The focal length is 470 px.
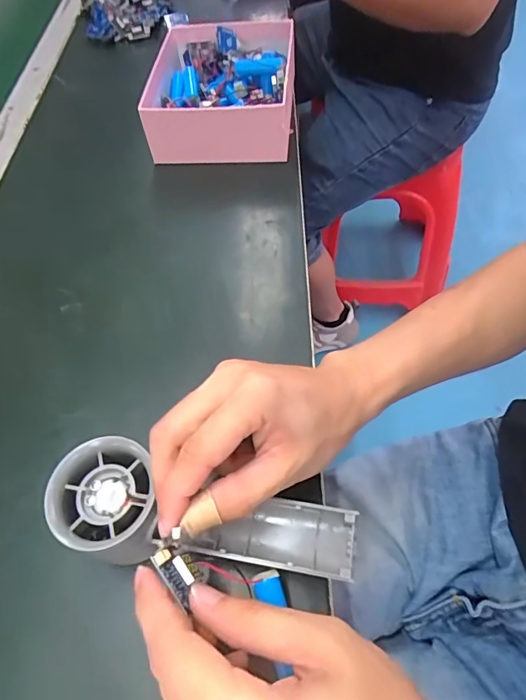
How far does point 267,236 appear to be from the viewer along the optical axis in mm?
401

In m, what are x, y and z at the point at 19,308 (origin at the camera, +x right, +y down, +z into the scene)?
(-0.200, -0.034, 0.386)

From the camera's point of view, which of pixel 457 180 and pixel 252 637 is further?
pixel 457 180

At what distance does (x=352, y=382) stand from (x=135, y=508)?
0.447 ft

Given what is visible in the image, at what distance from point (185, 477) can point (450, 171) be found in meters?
0.89

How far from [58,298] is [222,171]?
0.20m

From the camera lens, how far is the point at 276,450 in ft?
0.79

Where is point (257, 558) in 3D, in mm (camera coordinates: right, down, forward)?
(-3, 108, 245)

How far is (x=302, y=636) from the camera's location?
0.19 m

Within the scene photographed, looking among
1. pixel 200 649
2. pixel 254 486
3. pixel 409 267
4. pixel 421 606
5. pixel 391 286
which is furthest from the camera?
pixel 409 267

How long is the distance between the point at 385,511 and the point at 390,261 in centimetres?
105.7

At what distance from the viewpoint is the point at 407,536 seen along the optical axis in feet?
1.28

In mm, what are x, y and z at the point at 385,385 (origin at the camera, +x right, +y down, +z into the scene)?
(74, 21, 285)

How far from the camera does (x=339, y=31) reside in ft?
2.47

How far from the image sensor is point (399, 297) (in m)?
1.10

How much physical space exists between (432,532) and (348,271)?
1.02 meters

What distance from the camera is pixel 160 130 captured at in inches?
16.80

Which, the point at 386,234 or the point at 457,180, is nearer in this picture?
the point at 457,180

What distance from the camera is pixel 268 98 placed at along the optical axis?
45.2 cm

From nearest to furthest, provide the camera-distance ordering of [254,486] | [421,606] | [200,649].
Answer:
1. [200,649]
2. [254,486]
3. [421,606]

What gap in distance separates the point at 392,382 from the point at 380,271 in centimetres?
111.7

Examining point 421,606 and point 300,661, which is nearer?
point 300,661

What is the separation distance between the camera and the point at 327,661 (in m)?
0.18
